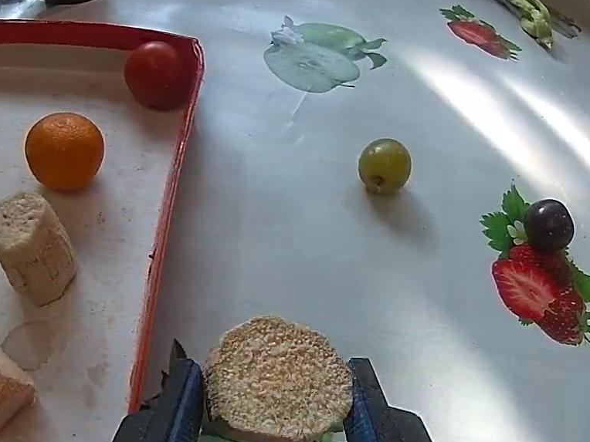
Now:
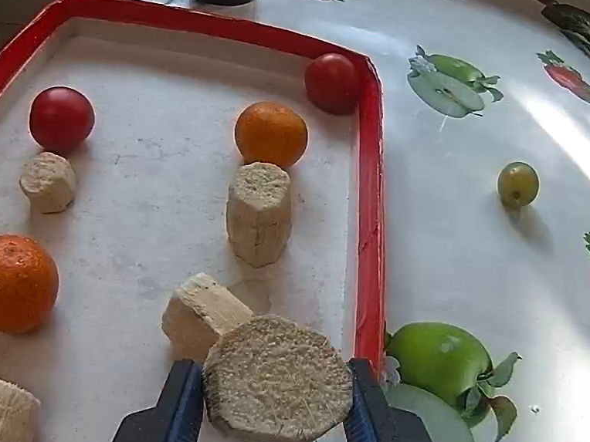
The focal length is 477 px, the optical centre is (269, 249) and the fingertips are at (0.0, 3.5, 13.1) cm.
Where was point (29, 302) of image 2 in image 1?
out of view
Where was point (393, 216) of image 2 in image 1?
[214, 225]
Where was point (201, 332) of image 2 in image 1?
out of view
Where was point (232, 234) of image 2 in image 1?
[7, 274]
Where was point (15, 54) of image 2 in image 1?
out of view
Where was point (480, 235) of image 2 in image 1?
[331, 236]
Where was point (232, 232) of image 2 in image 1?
[6, 271]
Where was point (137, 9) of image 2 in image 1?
out of view
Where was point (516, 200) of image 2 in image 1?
[378, 186]
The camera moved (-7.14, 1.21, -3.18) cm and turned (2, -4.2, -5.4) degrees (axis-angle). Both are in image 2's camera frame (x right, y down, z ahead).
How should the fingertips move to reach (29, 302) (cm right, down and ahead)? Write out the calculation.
Same point in image 1: out of view, so can't triangulate
Depth by eye ≈ 15.1 cm
Right of the camera ≈ -8.4 cm
Down from the camera ≈ 1.9 cm
From the fingertips = (right, down, depth) - fingertips = (-8.4, 1.9, 15.1) - (0.0, 3.5, 13.1) = (-8.4, -1.6, 2.0) cm
Is that point where the fingertips would close? no
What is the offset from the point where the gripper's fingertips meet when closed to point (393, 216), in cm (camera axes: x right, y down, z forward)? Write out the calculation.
Same point in image 1: (214, 225)
Lens distortion: small
Corrected for the turn = (214, 225) rotated by (-2, 4.2, 5.4) degrees = (251, 238)
Disparity in x = 251 - 393 = -142 px
Pixels from centre = 251 - 269 = -18 px
Depth = (focal length × move right - pixels from centre × move ahead) / disparity = (477 × (-7.14) - (-18) × (-3.18)) / (-142) = (-3405.78 - 57.24) / (-142) = -3463.02 / (-142) = 24.4 cm
Right of the camera ≈ 6.5 cm
Down from the camera ≈ -1.7 cm
From the fingertips = (right, down, depth) - fingertips = (6.5, -1.7, 24.4) - (0.0, 3.5, 13.1) = (6.5, -5.2, 11.3) cm
Is that point where the fingertips would close? no
